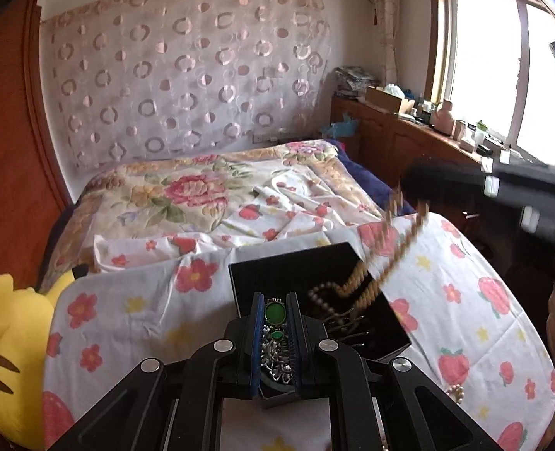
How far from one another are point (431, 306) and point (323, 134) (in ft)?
5.866

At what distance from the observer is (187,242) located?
621 mm

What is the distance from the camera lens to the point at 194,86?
1.518m

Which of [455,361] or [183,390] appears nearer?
[183,390]

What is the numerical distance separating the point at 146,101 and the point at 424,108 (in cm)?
208.7

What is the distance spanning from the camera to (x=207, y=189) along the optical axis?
0.955m

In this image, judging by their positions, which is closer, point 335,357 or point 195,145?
point 335,357

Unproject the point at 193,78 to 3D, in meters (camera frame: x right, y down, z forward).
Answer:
(-0.623, -1.124, 1.472)

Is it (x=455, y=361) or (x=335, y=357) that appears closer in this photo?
(x=335, y=357)

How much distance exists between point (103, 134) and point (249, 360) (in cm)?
207.3

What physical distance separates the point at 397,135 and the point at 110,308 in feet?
5.669

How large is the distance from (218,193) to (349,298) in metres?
0.800

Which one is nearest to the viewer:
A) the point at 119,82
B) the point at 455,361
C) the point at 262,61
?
the point at 455,361

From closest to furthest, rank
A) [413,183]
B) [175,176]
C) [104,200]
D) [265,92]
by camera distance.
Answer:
[413,183] < [104,200] < [175,176] < [265,92]

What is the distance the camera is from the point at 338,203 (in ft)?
2.726

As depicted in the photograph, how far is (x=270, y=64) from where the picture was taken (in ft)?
5.212

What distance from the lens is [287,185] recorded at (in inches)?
38.78

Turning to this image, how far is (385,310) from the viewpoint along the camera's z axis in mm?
186

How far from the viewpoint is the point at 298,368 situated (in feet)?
0.234

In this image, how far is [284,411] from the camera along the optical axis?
15.8 cm

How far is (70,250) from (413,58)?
246.3 centimetres

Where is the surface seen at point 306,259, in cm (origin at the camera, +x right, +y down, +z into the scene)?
(2.9, 3.4, 23.4)

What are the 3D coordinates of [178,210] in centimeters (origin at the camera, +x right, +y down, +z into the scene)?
(-36.3, -6.0, 82.5)
